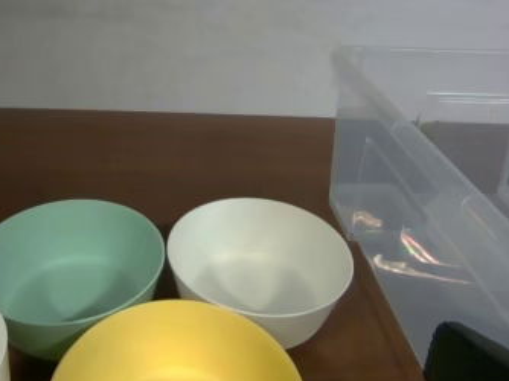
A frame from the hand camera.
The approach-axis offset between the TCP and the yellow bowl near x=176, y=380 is 13.2cm.
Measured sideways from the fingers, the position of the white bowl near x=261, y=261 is 5.0cm to the right.
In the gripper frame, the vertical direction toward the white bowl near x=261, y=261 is down.
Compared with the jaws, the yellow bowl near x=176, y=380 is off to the left.
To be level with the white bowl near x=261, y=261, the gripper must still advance 24.1cm.
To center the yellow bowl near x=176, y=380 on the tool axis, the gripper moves 1.1cm to the left and 15.7cm down.
